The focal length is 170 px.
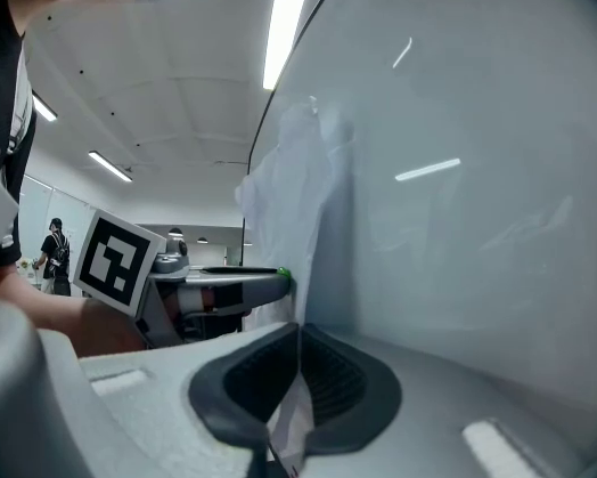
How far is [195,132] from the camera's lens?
116.14 inches

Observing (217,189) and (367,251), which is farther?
(217,189)

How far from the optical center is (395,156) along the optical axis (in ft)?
0.249

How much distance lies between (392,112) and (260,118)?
351.5 centimetres

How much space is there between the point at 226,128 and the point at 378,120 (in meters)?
3.884

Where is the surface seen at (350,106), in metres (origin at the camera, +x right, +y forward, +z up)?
(0.039, 0.109, 0.101)

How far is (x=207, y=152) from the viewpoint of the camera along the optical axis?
3601 millimetres

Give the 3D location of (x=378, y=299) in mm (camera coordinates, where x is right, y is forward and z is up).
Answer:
(43, 84, -32)

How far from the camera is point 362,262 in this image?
96 millimetres

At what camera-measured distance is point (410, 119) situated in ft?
0.215

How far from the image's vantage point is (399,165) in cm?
7.4

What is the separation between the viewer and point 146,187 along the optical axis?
12.933 feet

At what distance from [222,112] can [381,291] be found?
3.665m

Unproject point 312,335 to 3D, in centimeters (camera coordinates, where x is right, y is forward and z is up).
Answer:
(0.8, 9.2, -5.6)

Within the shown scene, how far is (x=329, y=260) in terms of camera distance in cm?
12.4

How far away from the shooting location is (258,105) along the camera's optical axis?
2.466 meters

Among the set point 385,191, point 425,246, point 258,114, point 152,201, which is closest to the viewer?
point 425,246

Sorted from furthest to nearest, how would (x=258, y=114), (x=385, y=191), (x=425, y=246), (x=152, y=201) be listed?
1. (x=152, y=201)
2. (x=258, y=114)
3. (x=385, y=191)
4. (x=425, y=246)

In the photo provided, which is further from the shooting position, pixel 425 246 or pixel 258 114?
pixel 258 114

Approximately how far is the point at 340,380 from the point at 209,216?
4.998m

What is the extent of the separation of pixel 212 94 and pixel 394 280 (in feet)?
11.424

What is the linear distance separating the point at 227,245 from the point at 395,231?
229.23 inches

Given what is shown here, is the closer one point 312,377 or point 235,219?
point 312,377
